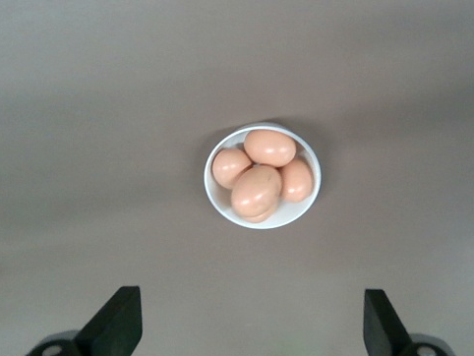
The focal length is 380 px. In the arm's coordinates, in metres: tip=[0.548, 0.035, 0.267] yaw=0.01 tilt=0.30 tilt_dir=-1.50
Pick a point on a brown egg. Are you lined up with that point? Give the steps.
Brown egg: at (272, 148)
Spot straight below the gripper: (262, 125)
Gap right in the image ≈ 0.010 m
Gap up in the image ≈ -0.021 m
Image right, in the arm's axes = (cos(yaw), sin(yaw)) = (cos(0.01), sin(0.01)) = (1.000, 0.010)
Image up, in the arm's axes = (-sin(yaw), cos(yaw)) = (-0.010, 1.000)
Move = gap right * image right + gap up * image up = 0.010 * (1.000, 0.010) + (-0.021) * (-0.010, 1.000) = (0.010, -0.021) m
New position = tip + move = (0.548, 0.035) + (0.010, -0.021) = (0.558, 0.014) m
Distance to move = sqrt(0.010^2 + (-0.021)^2) = 0.023 m
Lined up (within 0.02 m)? 0.023 >= 0.02, so no
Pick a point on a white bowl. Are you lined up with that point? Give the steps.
White bowl: at (288, 211)
Spot straight below the gripper: (262, 125)
Gap right in the image ≈ 0.025 m
Gap up in the image ≈ -0.097 m
Image right, in the arm's axes = (cos(yaw), sin(yaw)) = (cos(0.01), sin(0.01)) = (1.000, 0.010)
Image up, in the arm's axes = (-sin(yaw), cos(yaw)) = (-0.010, 1.000)
Move = gap right * image right + gap up * image up = 0.025 * (1.000, 0.010) + (-0.097) * (-0.010, 1.000) = (0.026, -0.097) m
New position = tip + move = (0.548, 0.035) + (0.026, -0.097) = (0.574, -0.062) m
Distance to move = sqrt(0.026^2 + (-0.097)^2) = 0.100 m
Lined up (within 0.02 m)? 0.100 >= 0.02, so no
